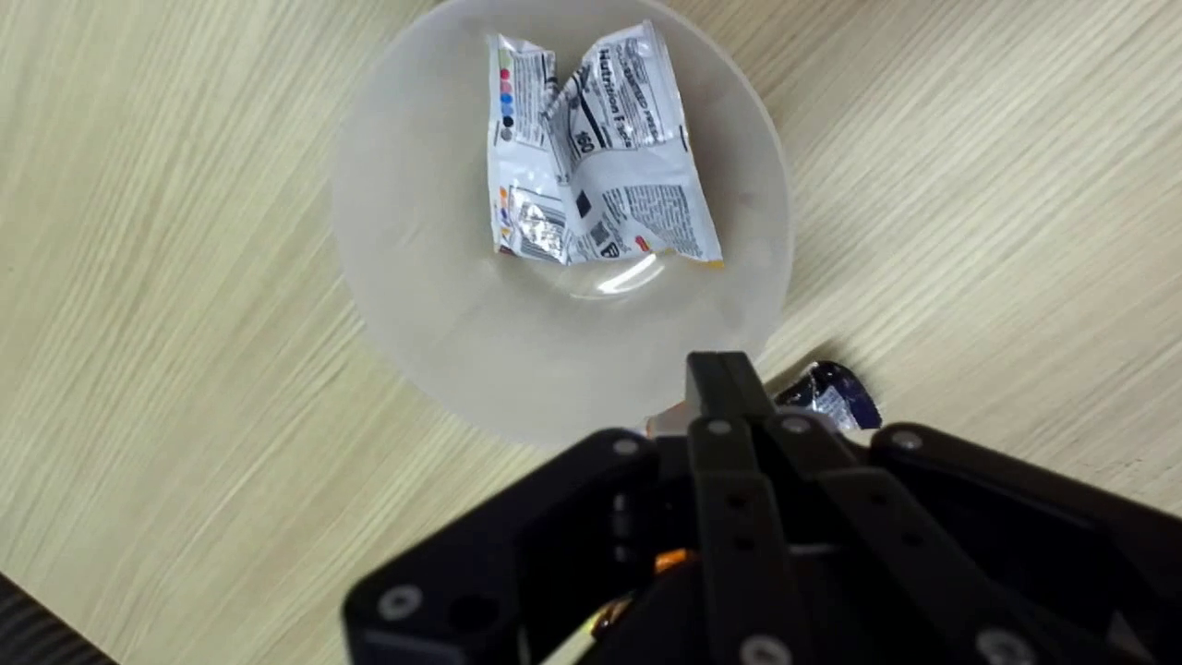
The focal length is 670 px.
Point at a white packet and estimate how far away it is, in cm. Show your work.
Location: (638, 213)
Edge pixels: (557, 174), (688, 139)
Size in the image = √((688 - 557)² + (174 - 139)²) = 136 px
Physical size ≈ 6.1 cm
Depth = focal length × physical size / size in the image = 670 × 6.1 / 136 = 30.1 cm
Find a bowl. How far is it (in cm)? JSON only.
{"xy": [543, 344], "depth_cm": 37.8}
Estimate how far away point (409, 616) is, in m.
0.082
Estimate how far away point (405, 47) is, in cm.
26.9
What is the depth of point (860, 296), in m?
0.349
